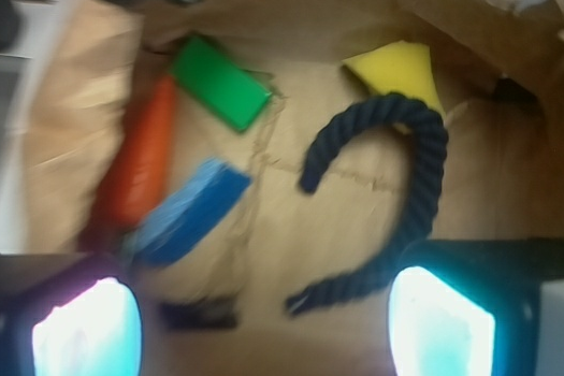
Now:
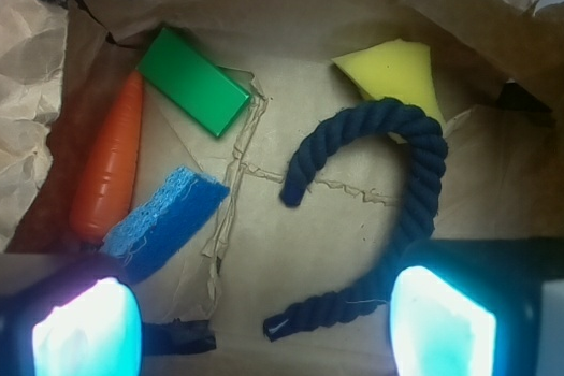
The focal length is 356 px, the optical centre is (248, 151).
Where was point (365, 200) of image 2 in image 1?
[375, 187]
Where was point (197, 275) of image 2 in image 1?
[223, 257]
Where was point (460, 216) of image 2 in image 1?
[462, 200]
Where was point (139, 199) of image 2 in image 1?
[170, 188]
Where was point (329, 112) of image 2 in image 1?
[341, 107]
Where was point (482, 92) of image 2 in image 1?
[479, 88]
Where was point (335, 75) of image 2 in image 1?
[345, 75]
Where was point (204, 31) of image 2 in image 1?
[227, 38]
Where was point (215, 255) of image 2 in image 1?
[239, 239]
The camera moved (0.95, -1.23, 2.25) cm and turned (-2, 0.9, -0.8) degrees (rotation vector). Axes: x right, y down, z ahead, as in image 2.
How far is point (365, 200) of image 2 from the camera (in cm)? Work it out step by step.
In image 1: (375, 187)
Lens distortion: small
Without the rotation = (375, 187) rotated by (2, -0.9, 0.8) degrees = (368, 176)
Parallax in y = 176 − 200 = -24 px
Pixels from centre = 176 − 151 = 25 px
Depth = (focal length × move down − pixels from centre × move ahead) ÷ parallax = (356 × (-1.23) − 25 × 2.25) ÷ (-24) = (-437.88 − 56.25) ÷ (-24) = -494.13 ÷ (-24) = 20.6 cm
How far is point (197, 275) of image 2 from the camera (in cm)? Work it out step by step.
In image 1: (223, 257)
Lens distortion: small
Without the rotation = (223, 257) rotated by (2, -0.9, 0.8) degrees = (216, 243)
Parallax in y = 243 − 275 = -32 px
Pixels from centre = 243 − 151 = 92 px
Depth = (focal length × move down − pixels from centre × move ahead) ÷ parallax = (356 × (-1.23) − 92 × 2.25) ÷ (-32) = (-437.88 − 207) ÷ (-32) = -644.88 ÷ (-32) = 20.2 cm
